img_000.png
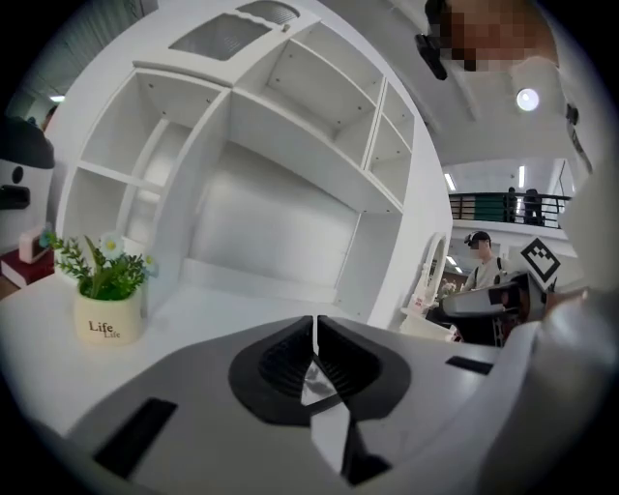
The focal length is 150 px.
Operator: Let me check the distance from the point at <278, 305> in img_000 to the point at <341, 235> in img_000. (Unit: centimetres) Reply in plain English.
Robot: Roughly 44.5 centimetres in a straight line.
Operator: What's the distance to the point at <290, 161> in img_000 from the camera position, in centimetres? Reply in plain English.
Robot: Maybe 45.5 centimetres.
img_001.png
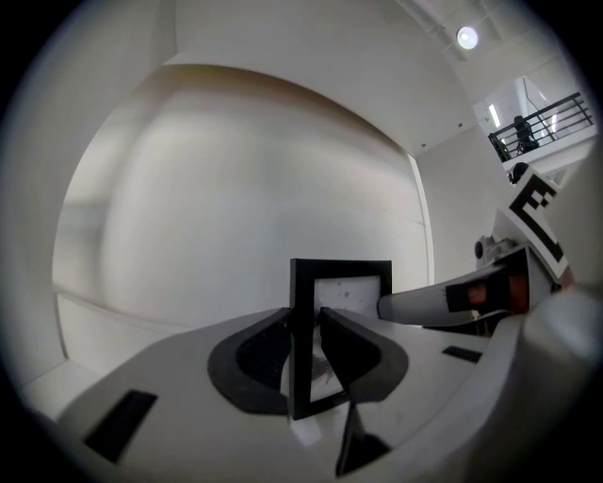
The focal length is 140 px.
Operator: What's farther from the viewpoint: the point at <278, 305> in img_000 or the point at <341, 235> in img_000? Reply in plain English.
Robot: The point at <341, 235> in img_000.
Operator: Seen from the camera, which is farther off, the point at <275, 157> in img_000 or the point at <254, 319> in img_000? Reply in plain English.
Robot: The point at <275, 157> in img_000 is farther.
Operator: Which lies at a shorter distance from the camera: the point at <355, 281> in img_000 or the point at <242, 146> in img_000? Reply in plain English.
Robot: It looks like the point at <242, 146> in img_000 is nearer.
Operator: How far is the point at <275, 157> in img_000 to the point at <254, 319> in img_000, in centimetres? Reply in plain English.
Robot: 52.0 centimetres
